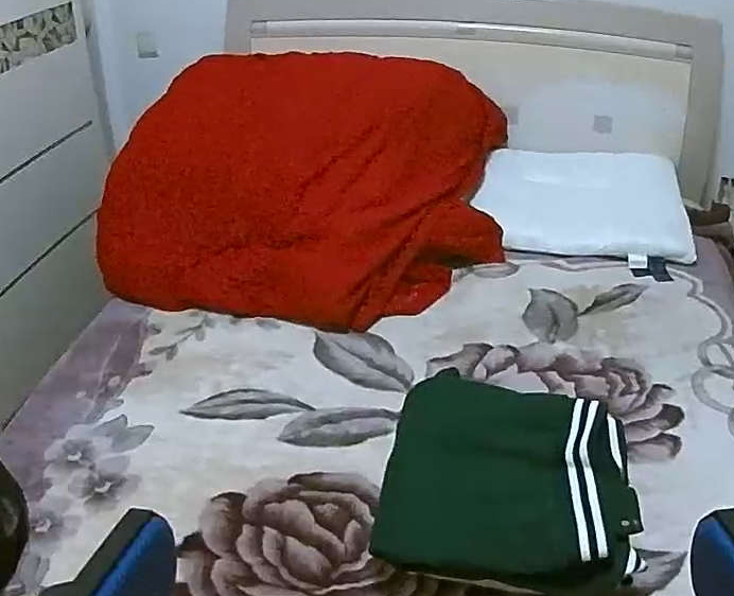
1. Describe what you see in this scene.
A bed with a flower-patterned cover stands against a pale headboard, with a bunched-up red quilt and a white pillow at its head. A folded green garment with white stripes lies closer to the camera. Blue and black gripper parts show at the bottom edges, and a pale cabinet stands on the left.
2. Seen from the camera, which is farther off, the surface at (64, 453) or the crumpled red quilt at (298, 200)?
the crumpled red quilt at (298, 200)
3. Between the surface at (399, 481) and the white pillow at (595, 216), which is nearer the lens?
the surface at (399, 481)
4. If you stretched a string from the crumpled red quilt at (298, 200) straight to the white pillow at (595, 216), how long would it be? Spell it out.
sixty-five centimetres
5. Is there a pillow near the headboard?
Yes, a pillow is lying near the headboard.
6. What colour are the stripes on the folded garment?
The stripes on the folded garment are white.
